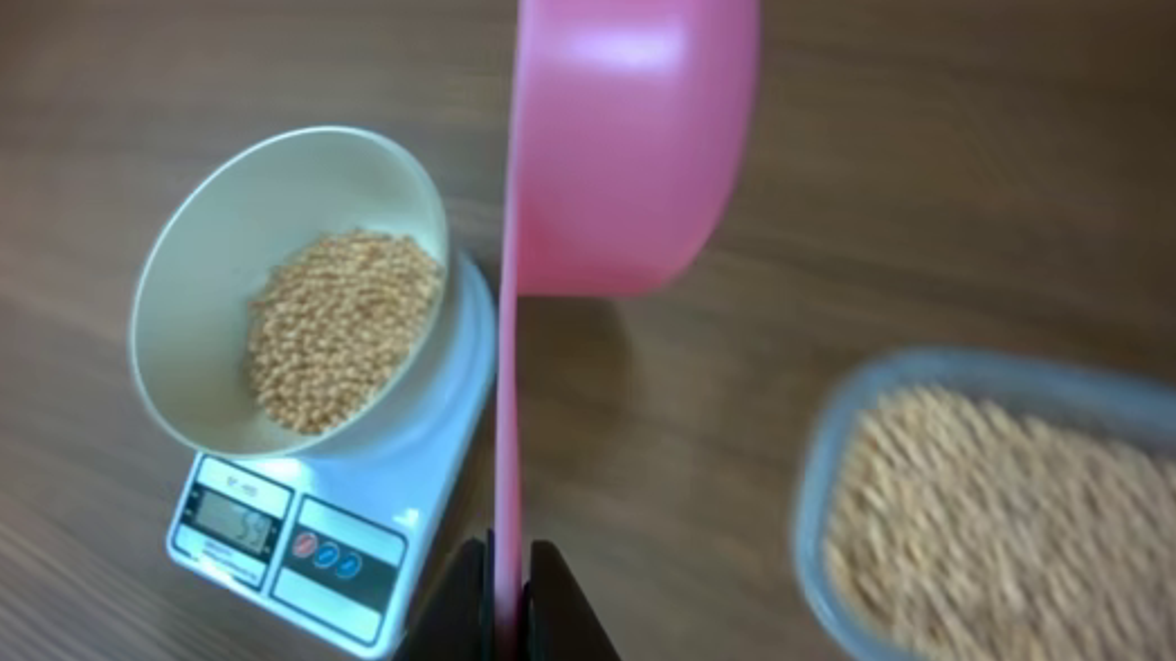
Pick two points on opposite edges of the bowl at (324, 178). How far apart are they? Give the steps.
Physical size ≈ 16.7 cm
Opposite edges: (160, 422), (418, 165)
Size in the image = sqrt((418 - 160)^2 + (422 - 165)^2) = 364 px
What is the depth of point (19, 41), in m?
0.685
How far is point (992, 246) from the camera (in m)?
0.343
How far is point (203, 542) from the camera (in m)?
0.398
